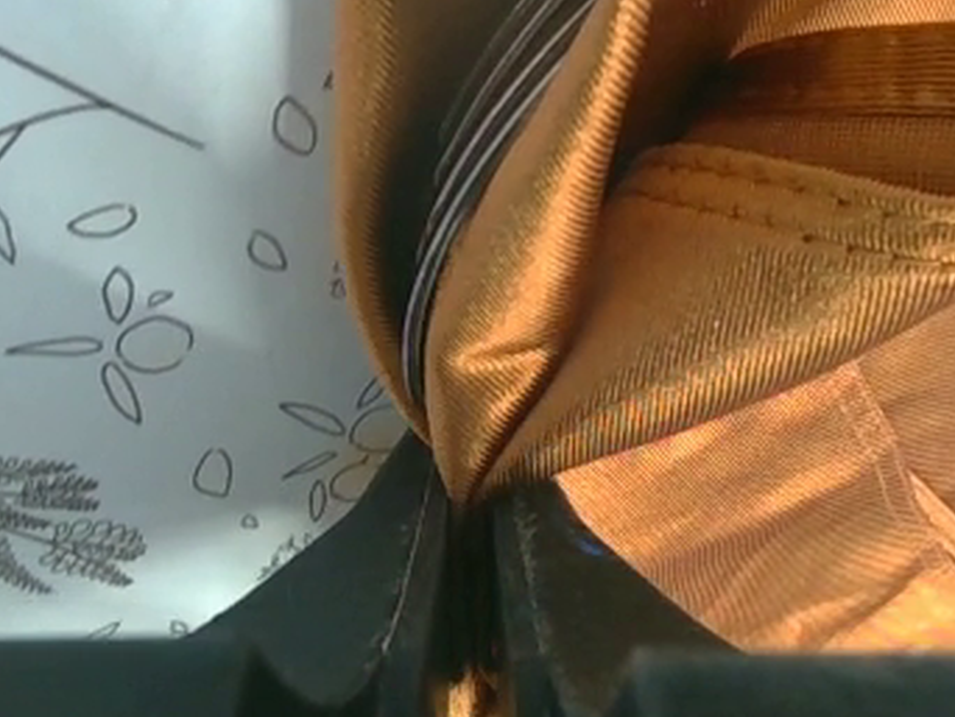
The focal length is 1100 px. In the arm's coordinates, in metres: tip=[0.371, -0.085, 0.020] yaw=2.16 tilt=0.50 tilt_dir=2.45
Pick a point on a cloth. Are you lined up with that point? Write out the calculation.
Cloth: pixel (867, 269)
Spot straight below the gripper: (456, 431)
Gap right in the image ≈ 0.026 m
Gap up in the image ≈ 0.046 m
Image right, in the arm's axes = (cos(yaw), sin(yaw)) = (cos(2.16), sin(2.16)) = (-0.556, 0.831)
Image up, in the arm's axes = (-sin(yaw), cos(yaw)) = (-0.831, -0.556)
Move = gap right × image right + gap up × image up = 0.026 × (-0.556, 0.831) + 0.046 × (-0.831, -0.556) = (-0.053, -0.004) m
Target = tip + move = (0.371, -0.085) + (-0.053, -0.004) = (0.318, -0.089) m
Distance to move = √((-0.053)² + (-0.004)²) = 0.053 m
Lined up (within 0.02 m)? 0.053 ≥ 0.02, so no
